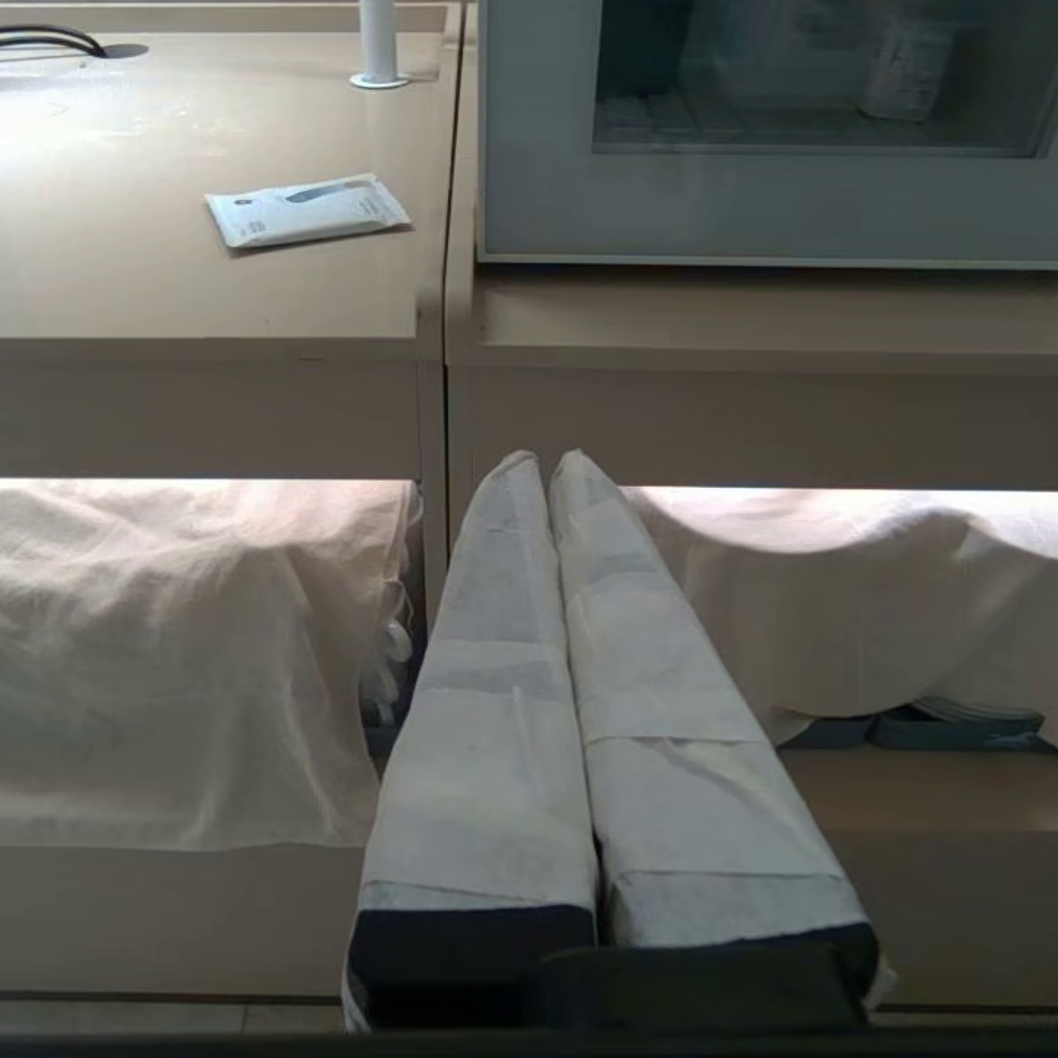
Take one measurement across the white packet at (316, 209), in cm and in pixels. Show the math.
True span ≈ 11.9 cm
Edge pixels: (218, 223), (396, 199)
Apparent span = √((396 - 218)² + (223 - 199)²) = 180 px
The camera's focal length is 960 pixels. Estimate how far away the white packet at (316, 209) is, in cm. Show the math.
Depth = focal length × true span / apparent span = 960 × 11.9 / 180 = 63.5 cm
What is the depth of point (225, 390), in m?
0.55
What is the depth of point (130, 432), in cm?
56.7
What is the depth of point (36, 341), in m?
0.53
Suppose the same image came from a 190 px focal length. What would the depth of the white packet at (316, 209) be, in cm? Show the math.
Depth = focal length × true span / apparent span = 190 × 11.9 / 180 = 12.6 cm
